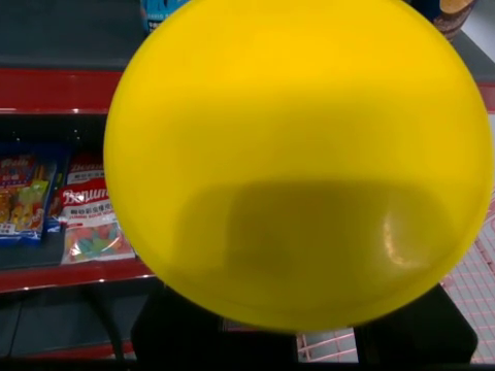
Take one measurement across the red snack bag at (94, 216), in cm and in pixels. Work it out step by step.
Actual size ~ 16.3 cm
Edges: (91, 181), (98, 260)
Size in pixels = sqrt((98 - 91)**2 + (260 - 181)**2) = 79 px
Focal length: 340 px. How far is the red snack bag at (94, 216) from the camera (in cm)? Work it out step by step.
Depth = focal length * actual size / size in pixels = 340 * 16.3 / 79 = 70.2 cm
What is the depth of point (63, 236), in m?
0.650
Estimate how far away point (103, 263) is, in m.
0.638
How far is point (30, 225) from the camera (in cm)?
63.4
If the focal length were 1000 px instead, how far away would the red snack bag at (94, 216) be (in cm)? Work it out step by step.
Depth = focal length * actual size / size in pixels = 1000 * 16.3 / 79 = 206.3 cm
